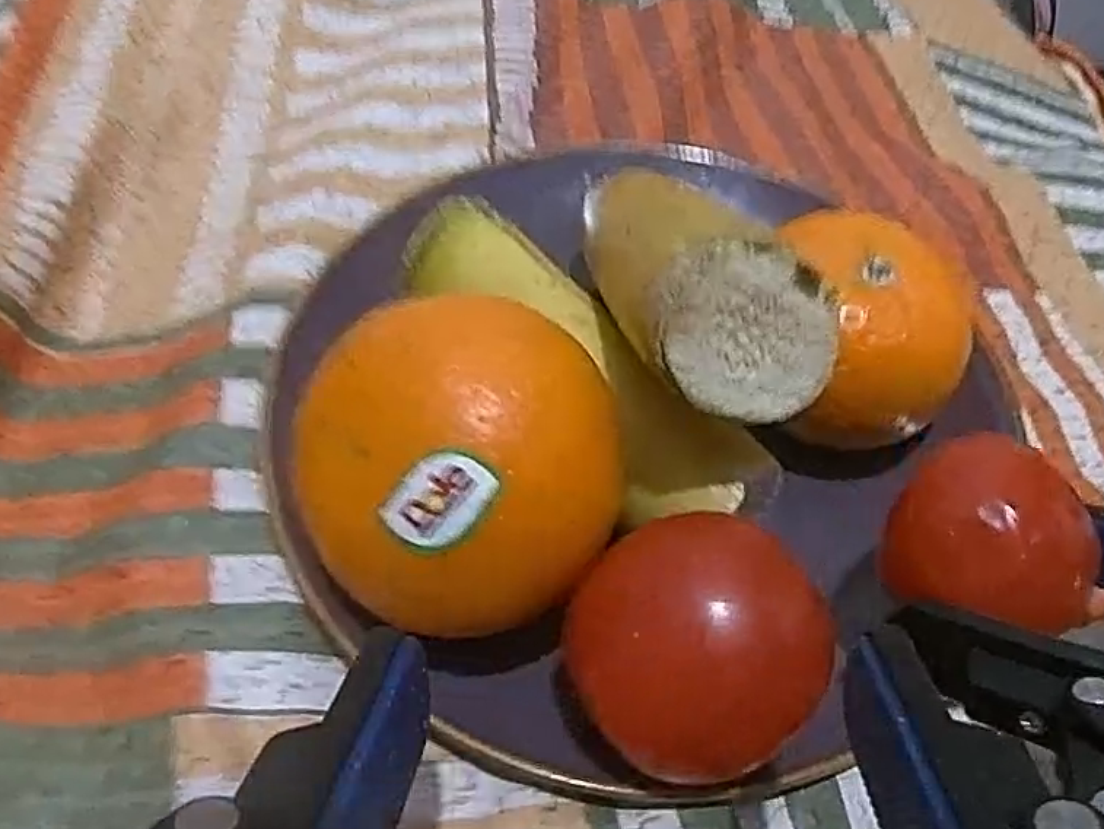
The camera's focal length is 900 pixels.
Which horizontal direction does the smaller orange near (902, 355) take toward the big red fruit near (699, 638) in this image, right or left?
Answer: Left.
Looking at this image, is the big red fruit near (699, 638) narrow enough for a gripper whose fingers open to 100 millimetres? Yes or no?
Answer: Yes.
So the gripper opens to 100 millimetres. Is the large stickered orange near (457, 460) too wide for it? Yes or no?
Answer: No.
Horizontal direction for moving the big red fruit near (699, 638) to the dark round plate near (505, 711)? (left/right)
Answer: Left.
